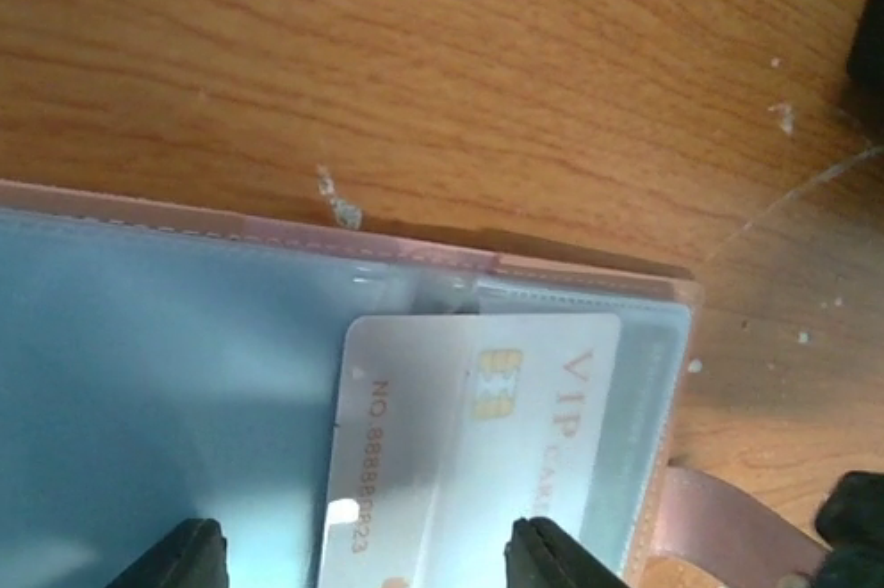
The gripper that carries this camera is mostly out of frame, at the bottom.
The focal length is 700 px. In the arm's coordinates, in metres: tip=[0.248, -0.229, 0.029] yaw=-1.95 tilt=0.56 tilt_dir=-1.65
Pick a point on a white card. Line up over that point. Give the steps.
White card: pixel (469, 416)
Spot straight below the gripper: (333, 529)
Error right in the picture ≈ 0.025 m
Error up in the picture ≈ 0.013 m
Picture right, in the arm's axes = (cos(yaw), sin(yaw)) = (cos(-1.95), sin(-1.95)) = (-0.370, -0.929)
Picture up, in the arm's axes = (-sin(yaw), cos(yaw)) = (0.929, -0.370)
Move = error right × picture right + error up × picture up = 0.025 × (-0.370, -0.929) + 0.013 × (0.929, -0.370) = (0.003, -0.028) m
Goal = tip + move = (0.248, -0.229) + (0.003, -0.028) = (0.251, -0.257) m
Length of the move = √(0.003² + (-0.028)²) = 0.028 m
Lined up to begin with (within 0.02 m)? 0.028 ≥ 0.02, so no
